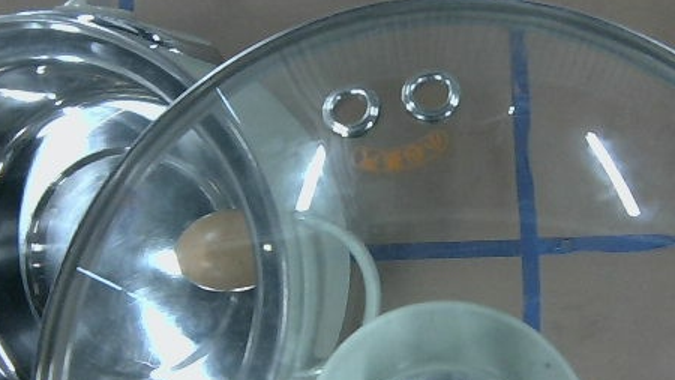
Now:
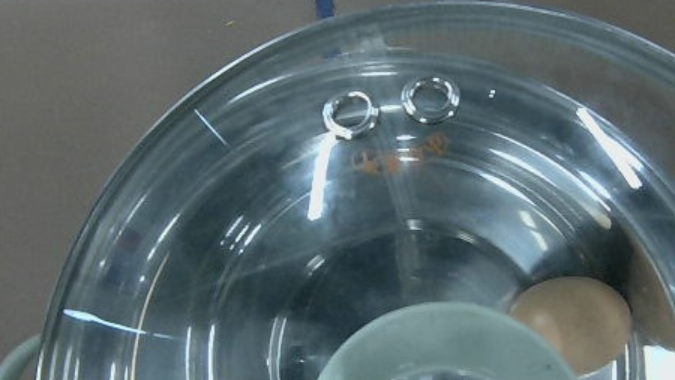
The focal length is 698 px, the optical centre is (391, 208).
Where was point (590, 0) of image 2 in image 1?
out of view
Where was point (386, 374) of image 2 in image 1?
moved
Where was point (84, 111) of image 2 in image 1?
out of view
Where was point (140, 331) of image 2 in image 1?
out of view
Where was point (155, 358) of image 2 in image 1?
out of view
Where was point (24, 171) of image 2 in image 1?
out of view
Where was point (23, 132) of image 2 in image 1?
out of view
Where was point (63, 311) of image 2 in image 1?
out of view
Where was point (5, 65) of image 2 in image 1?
out of view
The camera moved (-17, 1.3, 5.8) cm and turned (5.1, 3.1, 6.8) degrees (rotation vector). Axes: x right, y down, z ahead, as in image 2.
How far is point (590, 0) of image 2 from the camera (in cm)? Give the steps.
Same point in image 1: out of view, so can't triangulate
Depth by eye ≈ 36.8 cm
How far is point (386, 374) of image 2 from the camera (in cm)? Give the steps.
Same point in image 1: it moved, so can't triangulate
Depth by eye ≈ 16.3 cm
